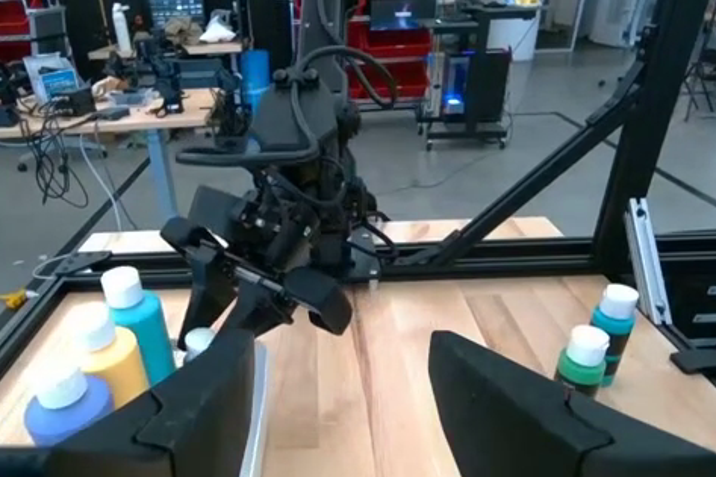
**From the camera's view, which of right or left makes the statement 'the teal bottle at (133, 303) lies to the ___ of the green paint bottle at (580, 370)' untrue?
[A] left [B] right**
B

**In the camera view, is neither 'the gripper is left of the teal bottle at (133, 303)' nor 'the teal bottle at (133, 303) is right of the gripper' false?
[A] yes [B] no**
B

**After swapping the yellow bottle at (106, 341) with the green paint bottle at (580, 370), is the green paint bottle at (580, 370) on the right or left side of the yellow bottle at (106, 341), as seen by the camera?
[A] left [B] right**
A

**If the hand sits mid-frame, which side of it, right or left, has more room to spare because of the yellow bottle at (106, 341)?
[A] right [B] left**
A

